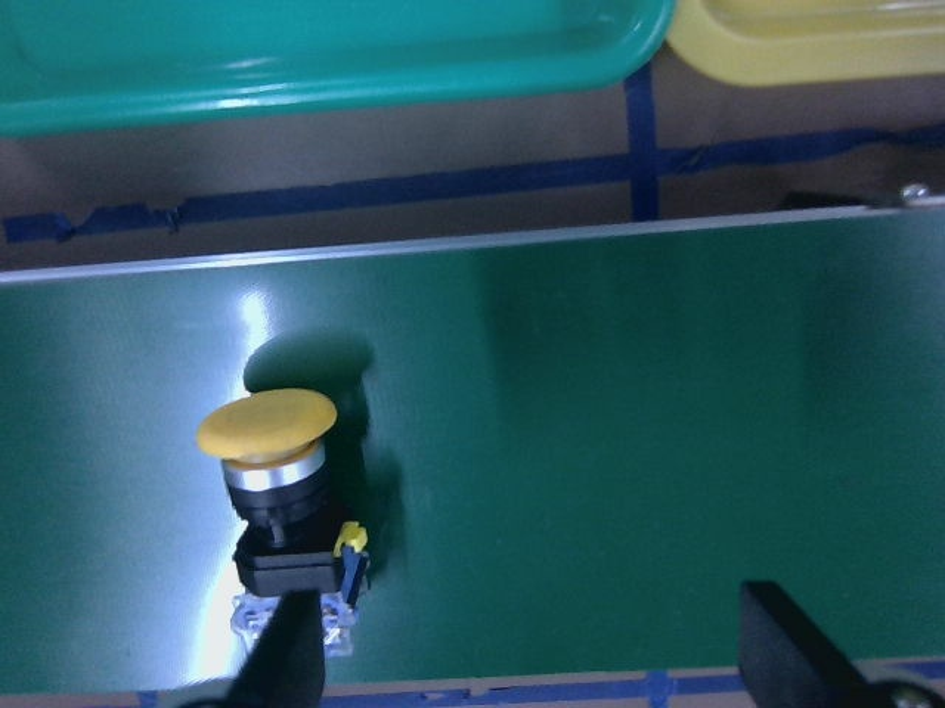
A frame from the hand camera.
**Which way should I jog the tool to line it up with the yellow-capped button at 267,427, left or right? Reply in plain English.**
Left, that's it.

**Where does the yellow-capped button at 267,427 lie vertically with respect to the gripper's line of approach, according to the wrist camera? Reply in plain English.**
3.4 cm up.

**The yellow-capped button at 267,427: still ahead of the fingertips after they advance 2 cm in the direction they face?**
yes

